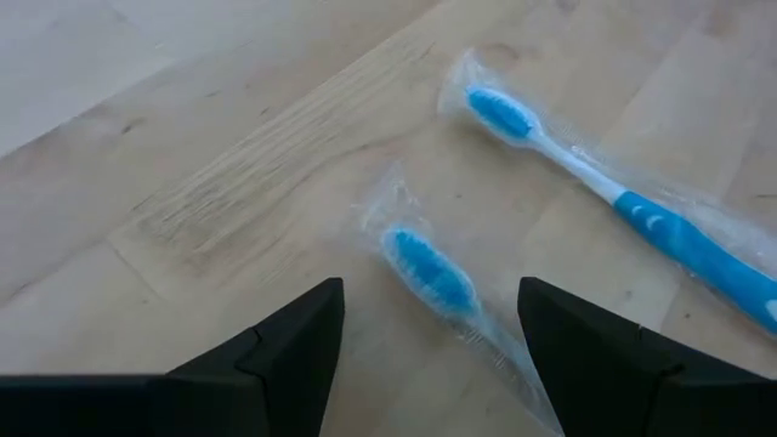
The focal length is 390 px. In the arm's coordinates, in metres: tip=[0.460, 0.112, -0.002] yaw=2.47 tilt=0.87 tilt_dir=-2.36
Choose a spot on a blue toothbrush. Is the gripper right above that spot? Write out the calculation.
Blue toothbrush: at (670, 232)
Going straight down, the gripper lands at: (427, 291)
Gap right in the picture ~ 0.078 m
Gap up in the picture ~ 0.020 m
Picture right, in the arm's axes = (cos(yaw), sin(yaw)) = (cos(2.47), sin(2.47)) = (-0.783, 0.622)
Picture up, in the arm's axes = (-sin(yaw), cos(yaw)) = (-0.622, -0.783)
Move = gap right * picture right + gap up * picture up = 0.078 * (-0.783, 0.622) + 0.020 * (-0.622, -0.783) = (-0.074, 0.033) m
Goal = tip + move = (0.460, 0.112) + (-0.074, 0.033) = (0.386, 0.145) m
Length of the move = sqrt((-0.074)**2 + 0.033**2) = 0.081 m
Lined up (within 0.02 m)? 0.081 >= 0.02, so no
